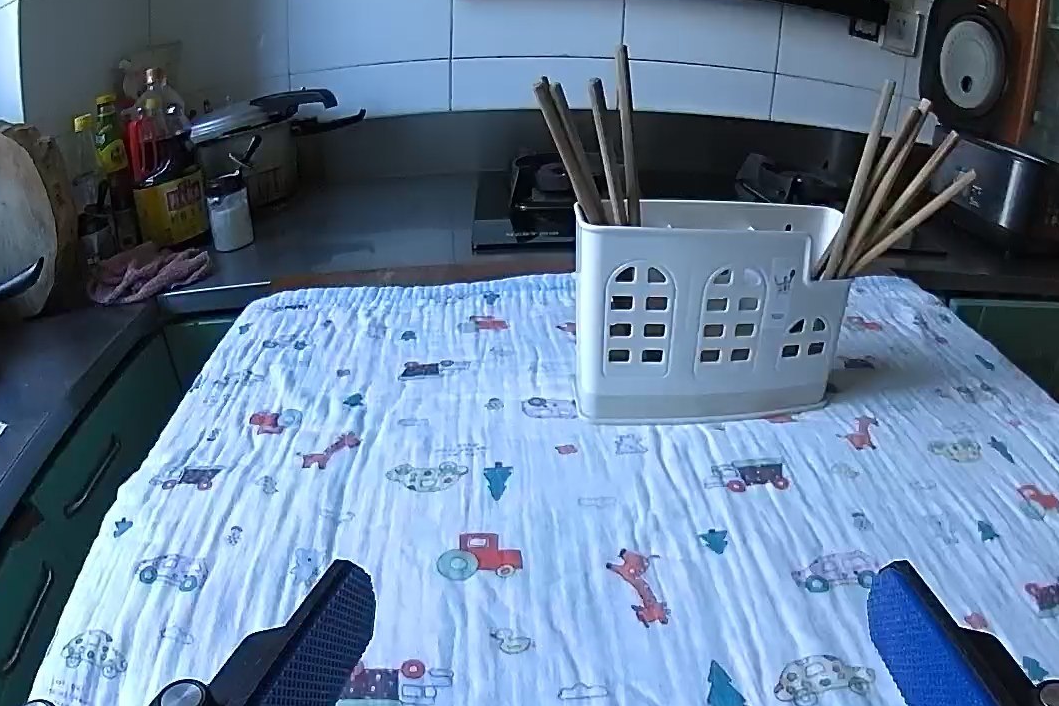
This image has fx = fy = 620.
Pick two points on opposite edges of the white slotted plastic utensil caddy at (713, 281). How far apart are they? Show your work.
Physical size ≈ 15.7 cm
Edge pixels: (713, 202), (713, 419)
Size in the image = 419 - 202 = 217 px
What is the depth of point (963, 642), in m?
0.079
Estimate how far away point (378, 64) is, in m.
0.999
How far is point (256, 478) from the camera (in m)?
0.353
